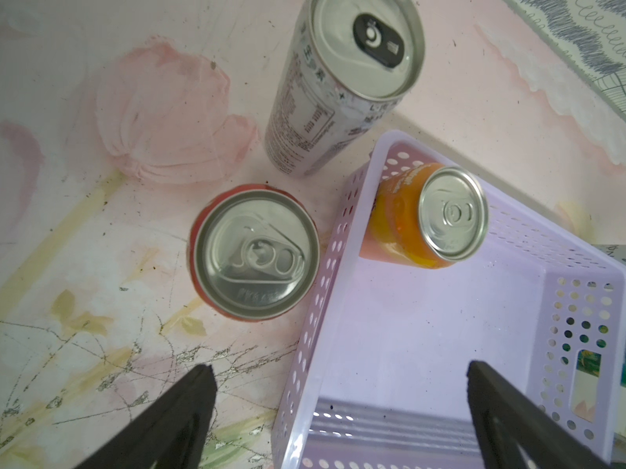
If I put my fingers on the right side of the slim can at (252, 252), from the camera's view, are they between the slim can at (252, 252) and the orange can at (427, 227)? yes
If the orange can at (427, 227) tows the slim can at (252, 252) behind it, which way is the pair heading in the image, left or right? right
